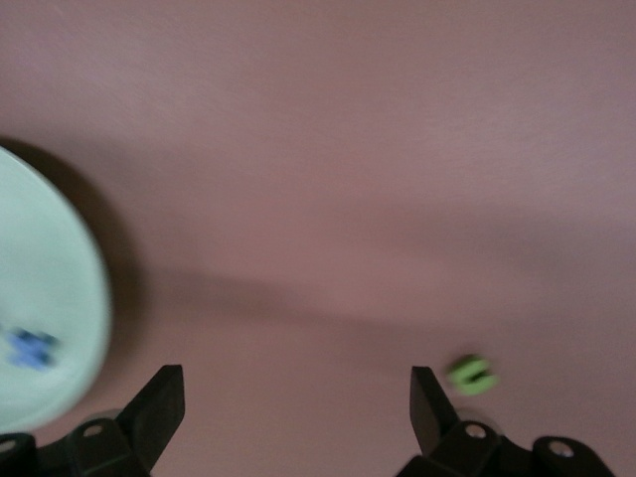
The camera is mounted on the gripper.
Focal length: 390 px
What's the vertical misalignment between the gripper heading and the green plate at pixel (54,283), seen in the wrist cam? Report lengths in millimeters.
up by 28 mm
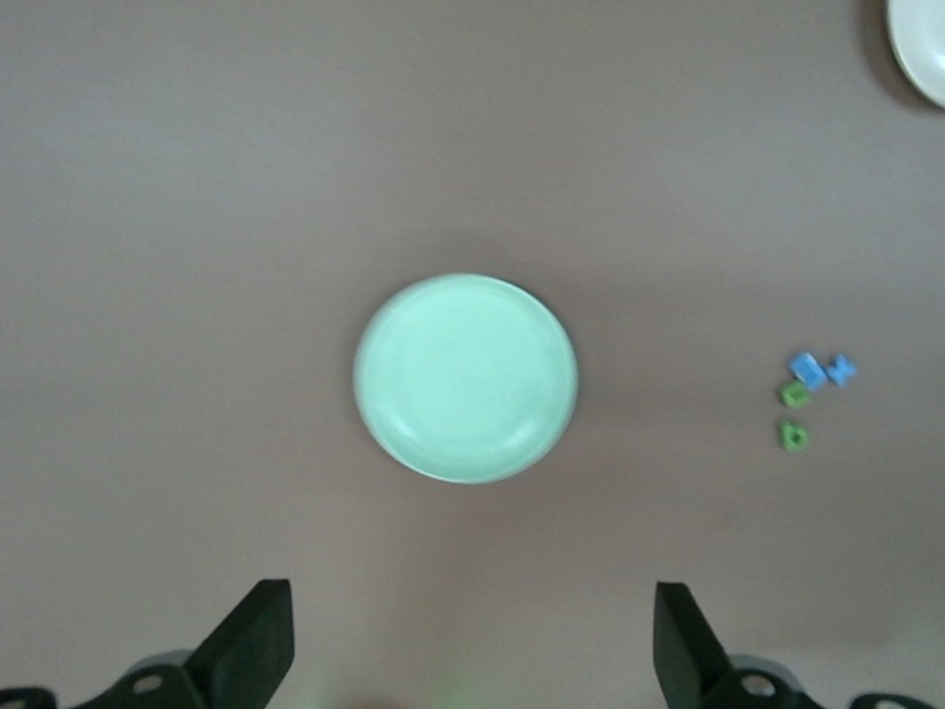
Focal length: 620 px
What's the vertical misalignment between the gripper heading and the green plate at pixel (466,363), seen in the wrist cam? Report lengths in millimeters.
up by 46 mm
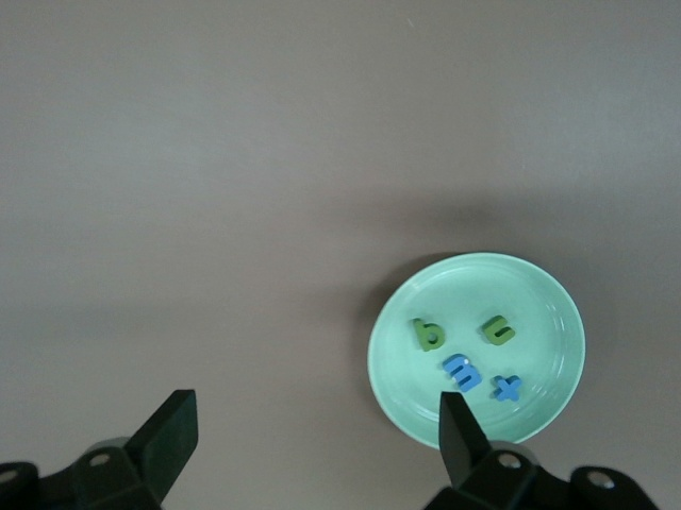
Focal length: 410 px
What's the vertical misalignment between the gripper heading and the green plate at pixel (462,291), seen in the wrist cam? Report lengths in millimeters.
up by 12 mm
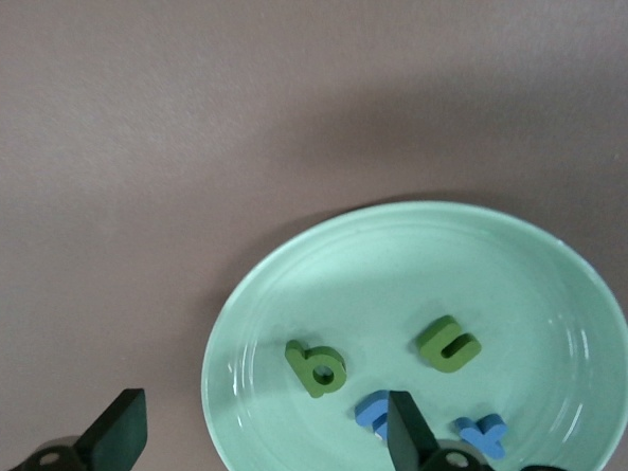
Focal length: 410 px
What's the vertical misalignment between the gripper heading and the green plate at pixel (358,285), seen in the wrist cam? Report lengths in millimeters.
up by 46 mm
